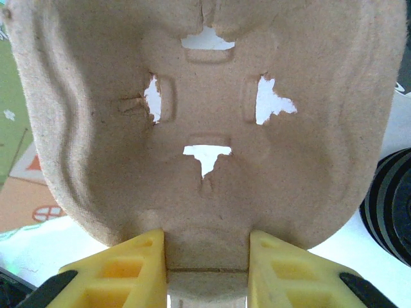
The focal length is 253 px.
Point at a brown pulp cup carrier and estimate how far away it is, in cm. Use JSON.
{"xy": [205, 115], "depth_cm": 11.3}
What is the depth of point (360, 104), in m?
0.071
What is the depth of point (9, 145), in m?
0.423
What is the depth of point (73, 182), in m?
0.080
